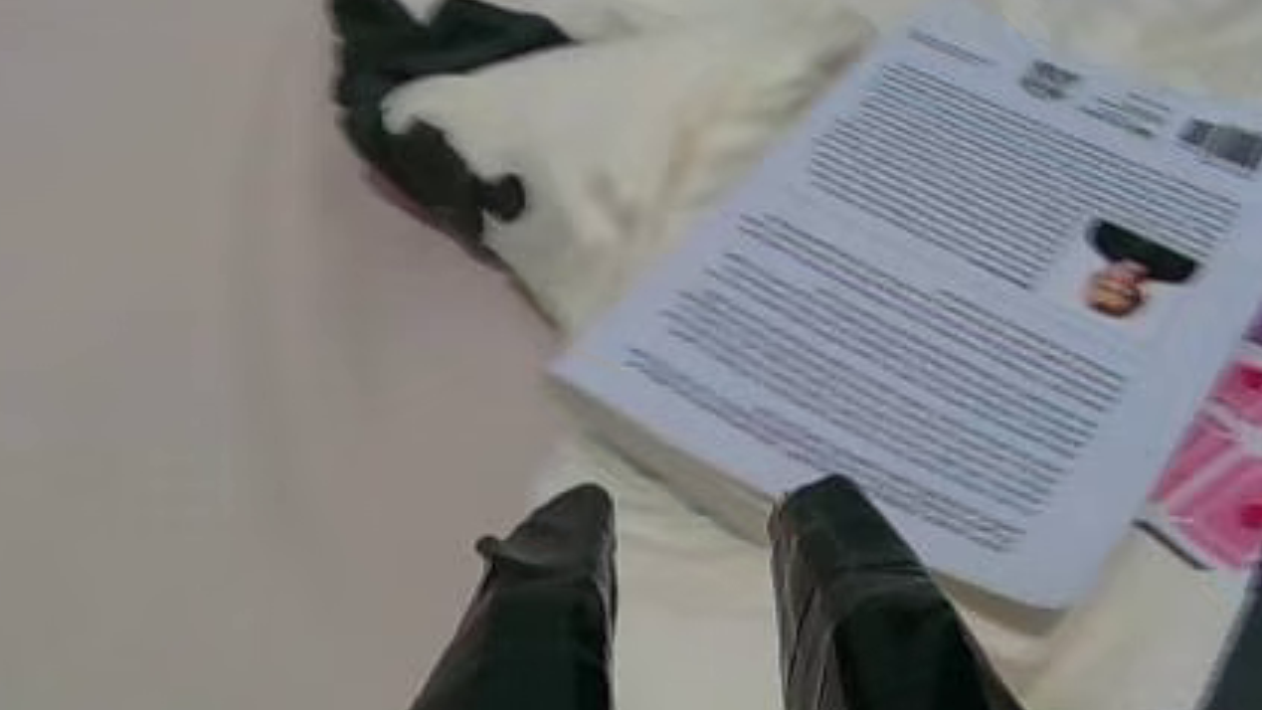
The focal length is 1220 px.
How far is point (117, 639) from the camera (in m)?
0.397
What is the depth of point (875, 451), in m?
0.299
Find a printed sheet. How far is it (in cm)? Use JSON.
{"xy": [965, 293], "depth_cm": 32.9}
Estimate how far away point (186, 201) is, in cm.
51.1
